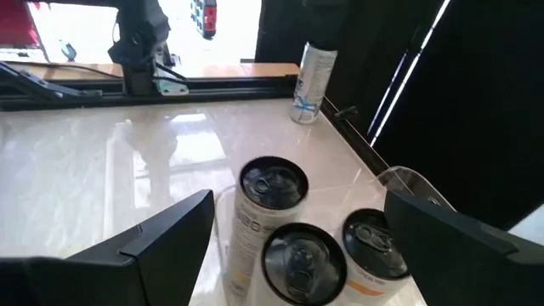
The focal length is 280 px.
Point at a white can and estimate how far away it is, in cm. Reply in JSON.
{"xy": [318, 59], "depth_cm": 48.0}
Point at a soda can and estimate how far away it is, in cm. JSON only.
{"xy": [378, 275], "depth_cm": 16.9}
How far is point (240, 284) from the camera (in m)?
0.272
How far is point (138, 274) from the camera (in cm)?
5.8
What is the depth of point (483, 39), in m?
0.753
